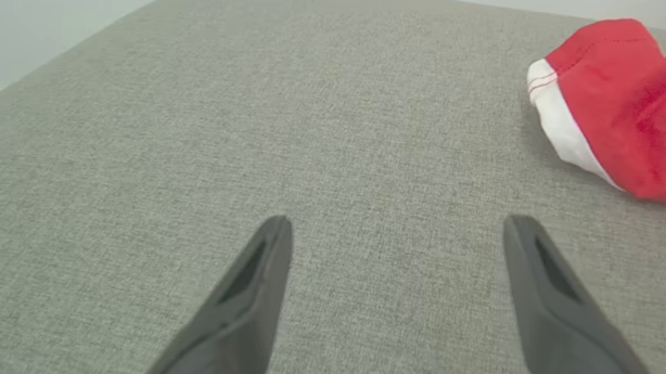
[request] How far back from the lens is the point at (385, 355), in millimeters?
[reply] 186
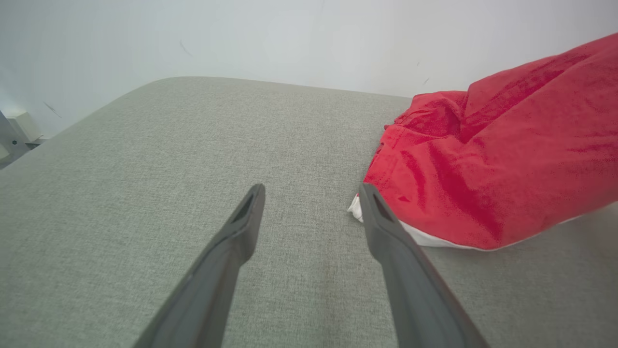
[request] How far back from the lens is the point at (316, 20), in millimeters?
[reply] 505
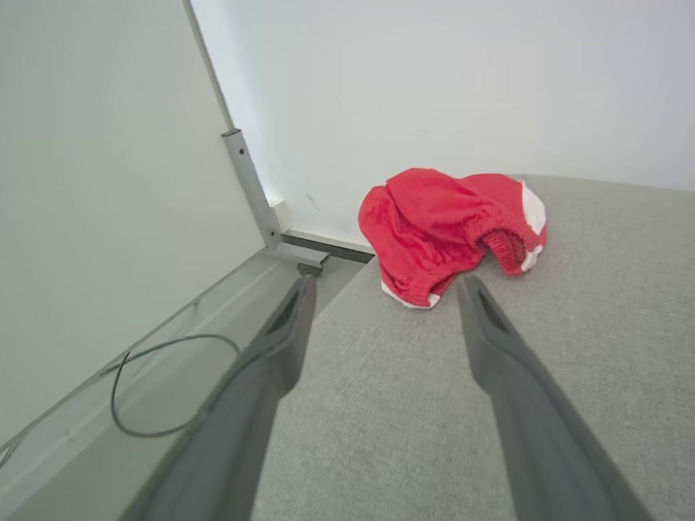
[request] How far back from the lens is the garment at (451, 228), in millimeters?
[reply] 319
